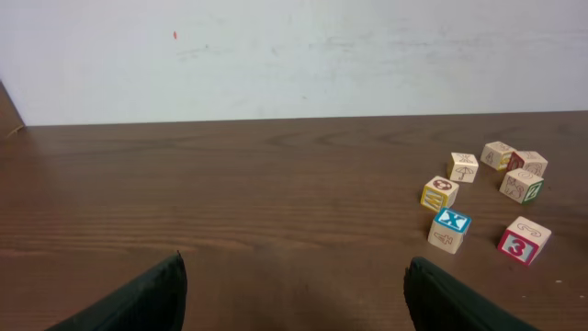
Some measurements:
Operator: left or right for the wooden block located at x=521, y=187
Robot: right
Operator: how much further does the gripper need to advance to be level with the wooden block located at x=521, y=187
Answer in millimeters. Roughly is fine. Just the number.
Robot: 241
